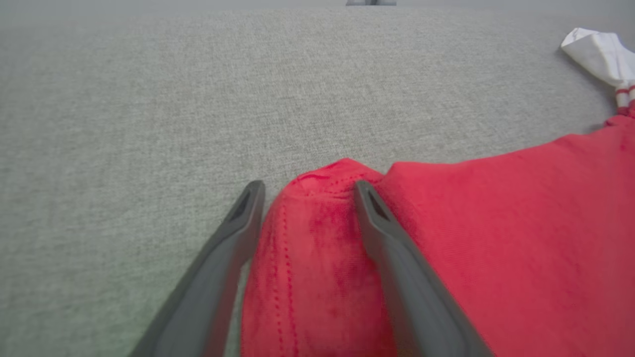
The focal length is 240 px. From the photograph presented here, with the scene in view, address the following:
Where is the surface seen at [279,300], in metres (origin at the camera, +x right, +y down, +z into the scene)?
(-0.012, 0.042, 0.079)

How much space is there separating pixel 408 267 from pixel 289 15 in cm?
19.4

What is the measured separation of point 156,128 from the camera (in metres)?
0.112

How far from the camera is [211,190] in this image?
0.323 ft

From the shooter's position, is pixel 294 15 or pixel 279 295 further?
pixel 294 15

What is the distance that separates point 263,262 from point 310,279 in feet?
0.058

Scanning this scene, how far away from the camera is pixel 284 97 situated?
129 millimetres

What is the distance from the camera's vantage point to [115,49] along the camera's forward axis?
0.144m

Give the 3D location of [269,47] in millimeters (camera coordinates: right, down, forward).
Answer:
(-31, -80, 154)

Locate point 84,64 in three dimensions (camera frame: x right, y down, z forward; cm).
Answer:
(-13.6, -6.3, 13.4)

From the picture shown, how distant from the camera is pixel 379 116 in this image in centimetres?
12.8

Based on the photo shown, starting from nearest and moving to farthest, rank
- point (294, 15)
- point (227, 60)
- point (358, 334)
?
point (358, 334) < point (227, 60) < point (294, 15)

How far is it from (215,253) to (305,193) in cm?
4.3

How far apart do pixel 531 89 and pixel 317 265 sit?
18.2cm

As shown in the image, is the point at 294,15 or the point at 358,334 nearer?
the point at 358,334

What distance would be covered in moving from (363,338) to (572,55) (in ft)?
0.897

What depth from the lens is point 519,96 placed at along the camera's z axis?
5.91 inches

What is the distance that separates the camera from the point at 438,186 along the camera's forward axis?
0.105 meters

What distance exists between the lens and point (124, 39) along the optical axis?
151 mm

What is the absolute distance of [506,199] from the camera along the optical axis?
0.350 feet

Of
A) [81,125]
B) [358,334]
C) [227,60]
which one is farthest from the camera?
[227,60]

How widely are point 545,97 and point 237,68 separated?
0.197 meters

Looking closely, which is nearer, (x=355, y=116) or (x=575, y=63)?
(x=355, y=116)
